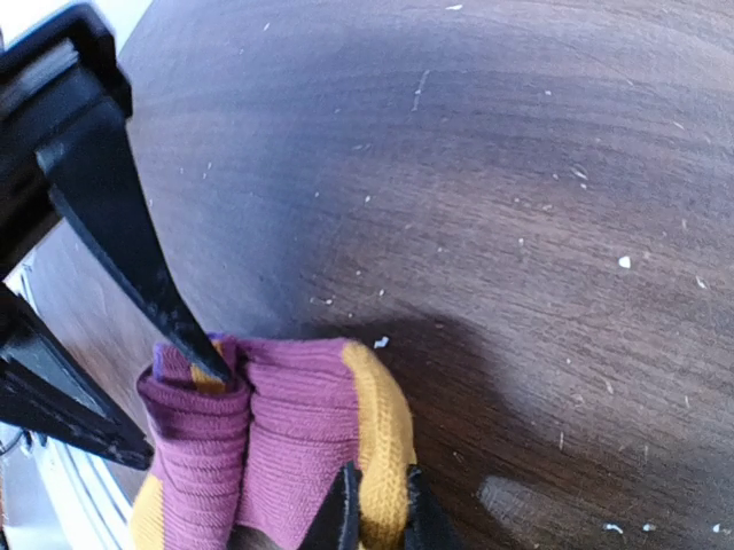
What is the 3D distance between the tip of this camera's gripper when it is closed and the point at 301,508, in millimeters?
30

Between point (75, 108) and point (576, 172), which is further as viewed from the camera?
point (576, 172)

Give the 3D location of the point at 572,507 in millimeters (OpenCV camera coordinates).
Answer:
(51, 60, 77)

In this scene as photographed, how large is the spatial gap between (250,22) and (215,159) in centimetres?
10.7

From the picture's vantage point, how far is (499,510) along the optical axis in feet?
0.28

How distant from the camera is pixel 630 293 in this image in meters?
0.08

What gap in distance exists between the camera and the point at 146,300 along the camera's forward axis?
8.0cm

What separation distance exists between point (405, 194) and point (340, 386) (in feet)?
0.20

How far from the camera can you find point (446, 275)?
10.9 cm

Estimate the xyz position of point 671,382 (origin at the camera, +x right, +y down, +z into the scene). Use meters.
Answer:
(0.073, 0.027, 0.073)

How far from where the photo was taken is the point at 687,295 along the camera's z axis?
75 millimetres

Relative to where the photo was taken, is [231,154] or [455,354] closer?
[455,354]

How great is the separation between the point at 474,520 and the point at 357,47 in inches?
7.06

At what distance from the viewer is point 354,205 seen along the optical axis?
130mm

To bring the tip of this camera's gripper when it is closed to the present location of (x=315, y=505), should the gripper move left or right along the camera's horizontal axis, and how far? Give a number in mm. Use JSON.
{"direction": "left", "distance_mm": 18}

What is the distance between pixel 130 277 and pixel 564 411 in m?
0.11

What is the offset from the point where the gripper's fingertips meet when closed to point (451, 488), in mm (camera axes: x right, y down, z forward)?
(20, 5, 2)

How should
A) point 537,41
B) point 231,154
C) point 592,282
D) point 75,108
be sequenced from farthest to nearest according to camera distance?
point 231,154 > point 537,41 > point 592,282 > point 75,108

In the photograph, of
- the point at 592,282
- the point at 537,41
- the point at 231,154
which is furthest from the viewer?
the point at 231,154

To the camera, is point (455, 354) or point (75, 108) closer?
point (75, 108)

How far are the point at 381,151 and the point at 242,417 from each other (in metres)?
0.10

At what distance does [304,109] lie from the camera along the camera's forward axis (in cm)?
15.5

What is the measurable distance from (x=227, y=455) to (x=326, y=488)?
0.116ft

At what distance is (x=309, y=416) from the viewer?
0.10 meters

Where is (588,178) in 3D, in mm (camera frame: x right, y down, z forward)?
(60, -26, 94)

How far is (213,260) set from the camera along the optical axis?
162mm

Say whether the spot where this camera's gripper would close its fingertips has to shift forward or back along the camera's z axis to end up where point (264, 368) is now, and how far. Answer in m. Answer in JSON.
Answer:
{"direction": "forward", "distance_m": 0.022}
